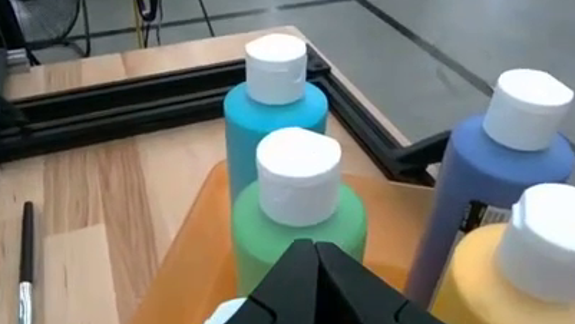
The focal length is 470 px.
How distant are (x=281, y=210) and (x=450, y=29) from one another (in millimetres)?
2873

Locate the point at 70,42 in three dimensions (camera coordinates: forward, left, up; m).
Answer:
(2.347, 1.095, 0.604)

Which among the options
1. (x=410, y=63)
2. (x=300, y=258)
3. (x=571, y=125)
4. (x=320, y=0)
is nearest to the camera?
(x=300, y=258)

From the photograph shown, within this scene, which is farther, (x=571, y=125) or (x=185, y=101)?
(x=571, y=125)

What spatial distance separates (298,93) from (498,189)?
0.309ft

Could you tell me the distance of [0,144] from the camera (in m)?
0.39

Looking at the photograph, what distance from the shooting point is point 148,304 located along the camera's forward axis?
220 millimetres

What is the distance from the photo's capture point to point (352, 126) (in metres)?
0.45

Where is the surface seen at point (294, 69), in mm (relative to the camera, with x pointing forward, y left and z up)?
(207, -3, 40)

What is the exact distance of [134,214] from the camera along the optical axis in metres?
0.36

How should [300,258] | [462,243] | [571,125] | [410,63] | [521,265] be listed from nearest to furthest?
[300,258] < [521,265] < [462,243] < [571,125] < [410,63]

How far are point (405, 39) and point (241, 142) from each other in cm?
258.9

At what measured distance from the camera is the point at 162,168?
400mm

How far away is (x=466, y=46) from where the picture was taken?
2.59 m

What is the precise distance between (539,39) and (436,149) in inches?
108.35

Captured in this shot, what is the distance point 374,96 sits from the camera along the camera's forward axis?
2.14 m

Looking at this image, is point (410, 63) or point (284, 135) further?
point (410, 63)

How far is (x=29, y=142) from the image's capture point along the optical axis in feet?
1.32

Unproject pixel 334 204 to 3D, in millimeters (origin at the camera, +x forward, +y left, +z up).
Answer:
(156, -16, -14)

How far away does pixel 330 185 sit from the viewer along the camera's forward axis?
0.15 metres

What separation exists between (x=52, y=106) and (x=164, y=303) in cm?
29.2

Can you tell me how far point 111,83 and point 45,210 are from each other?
162 millimetres

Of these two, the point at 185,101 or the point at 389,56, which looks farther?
the point at 389,56
